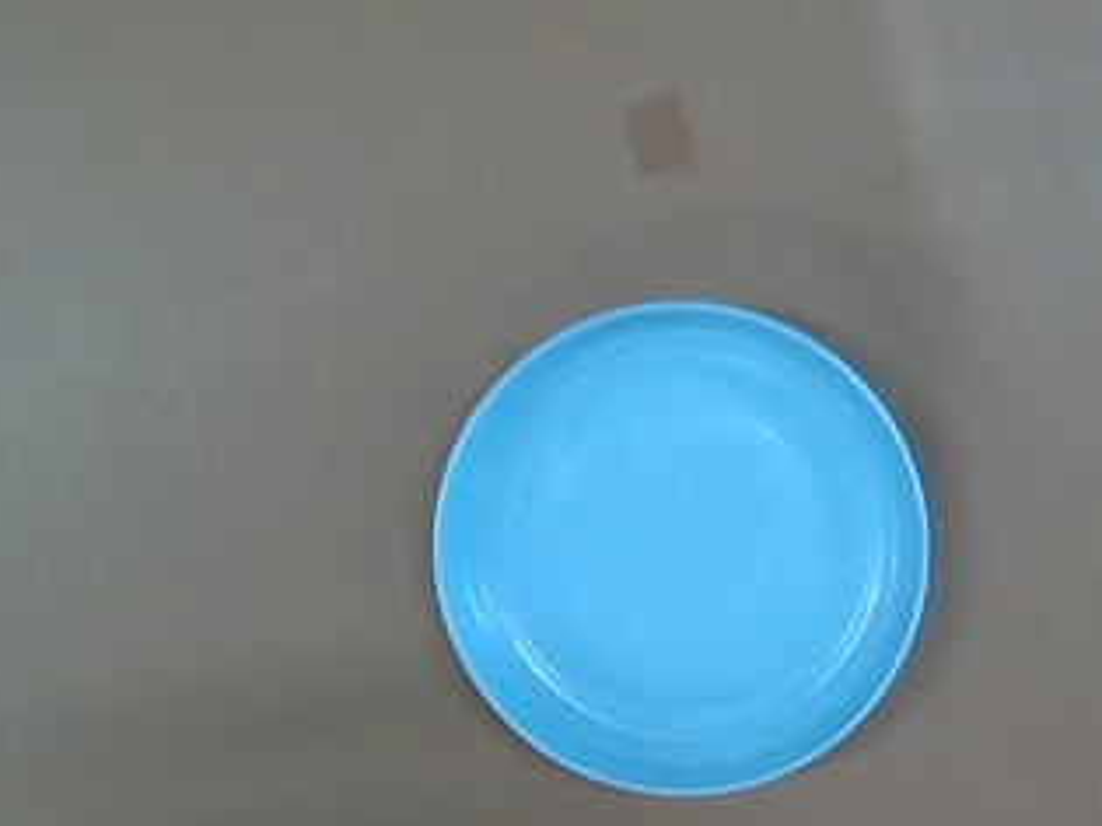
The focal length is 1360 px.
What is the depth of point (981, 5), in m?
0.54
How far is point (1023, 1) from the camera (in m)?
0.54
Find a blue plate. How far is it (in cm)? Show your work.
Location: (687, 547)
Edge pixels: (432, 549), (928, 549)
Span in pixels = 928 - 432 = 496 px
Physical span ≈ 19.9 cm
Depth = focal length · physical span / span in pixels = 1360 · 19.9 / 496 = 54.6 cm
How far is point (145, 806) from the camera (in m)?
0.58
